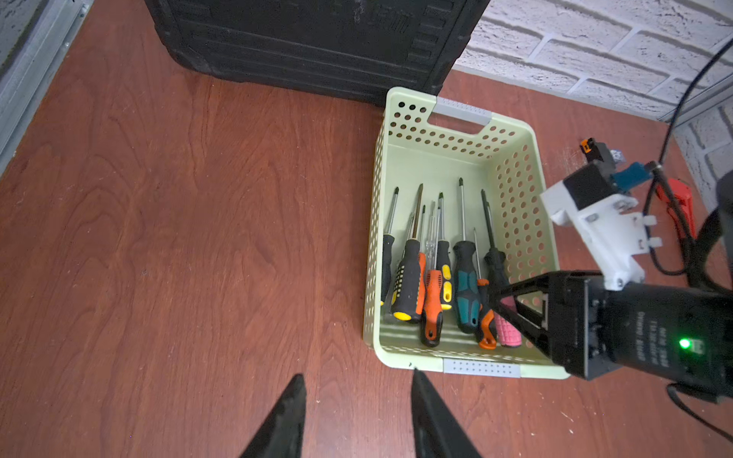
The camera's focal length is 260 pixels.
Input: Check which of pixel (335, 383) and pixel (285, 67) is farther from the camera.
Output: pixel (285, 67)
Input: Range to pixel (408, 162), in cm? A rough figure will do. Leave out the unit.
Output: 39
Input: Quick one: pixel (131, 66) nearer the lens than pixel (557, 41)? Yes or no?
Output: yes
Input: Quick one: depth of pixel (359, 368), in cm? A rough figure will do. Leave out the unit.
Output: 29
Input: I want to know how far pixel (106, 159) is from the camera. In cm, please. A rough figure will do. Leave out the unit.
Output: 31
